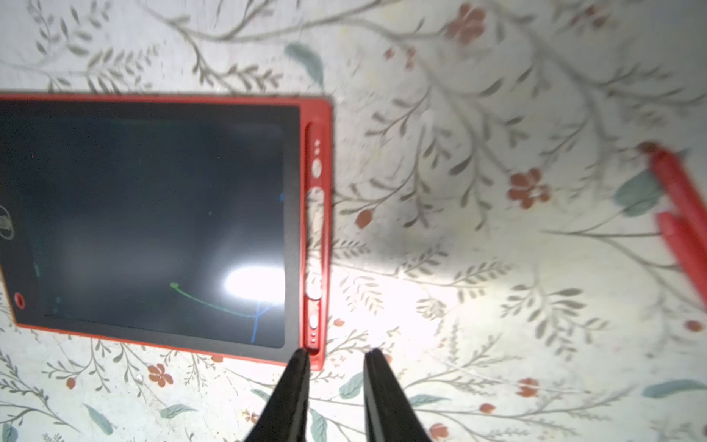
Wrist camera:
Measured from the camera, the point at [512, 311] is 14 cm away.
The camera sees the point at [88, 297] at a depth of 16 cm.
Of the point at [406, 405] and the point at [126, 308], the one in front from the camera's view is the point at [406, 405].
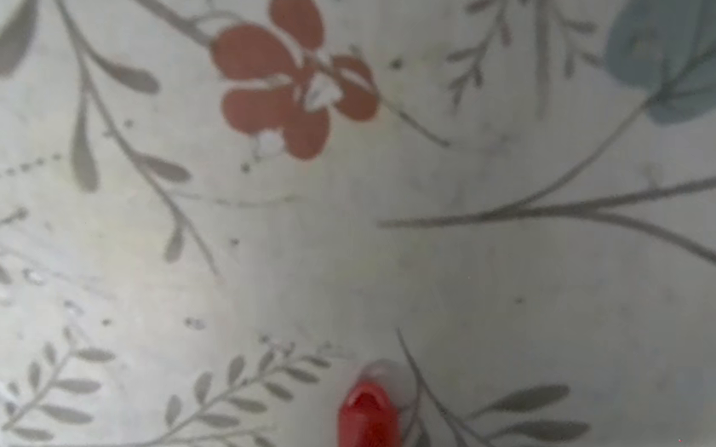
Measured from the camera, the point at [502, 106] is 7 cm away.
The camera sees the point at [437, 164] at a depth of 7 cm.
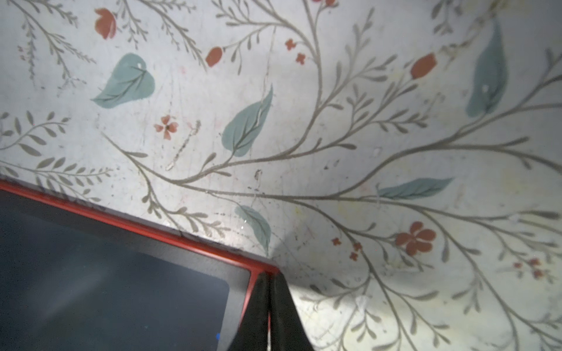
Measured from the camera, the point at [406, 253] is 9 cm away.
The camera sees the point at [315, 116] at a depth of 8 cm.
